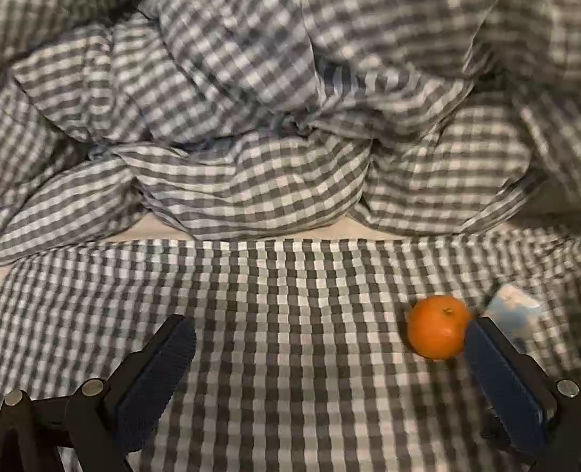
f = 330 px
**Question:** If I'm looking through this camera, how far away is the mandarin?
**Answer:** Roughly 22.7 cm from the viewpoint.

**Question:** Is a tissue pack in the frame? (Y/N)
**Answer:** Y

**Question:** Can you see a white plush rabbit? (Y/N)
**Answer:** N

